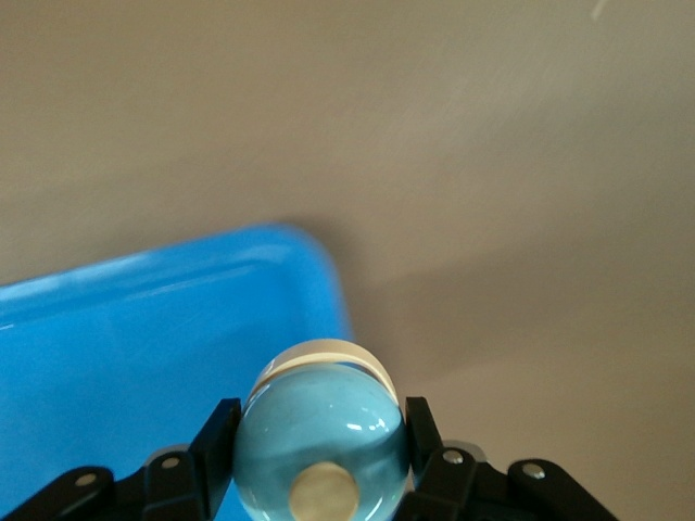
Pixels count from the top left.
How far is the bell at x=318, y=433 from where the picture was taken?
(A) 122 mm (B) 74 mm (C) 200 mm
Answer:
(A)
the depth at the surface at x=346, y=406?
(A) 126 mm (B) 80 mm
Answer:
(A)
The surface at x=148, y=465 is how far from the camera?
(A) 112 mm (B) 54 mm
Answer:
(A)
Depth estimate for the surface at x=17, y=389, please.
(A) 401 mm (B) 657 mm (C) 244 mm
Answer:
(C)
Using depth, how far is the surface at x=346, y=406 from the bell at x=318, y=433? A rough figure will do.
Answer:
11 mm.
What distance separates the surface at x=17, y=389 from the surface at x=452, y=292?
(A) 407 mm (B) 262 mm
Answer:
(B)
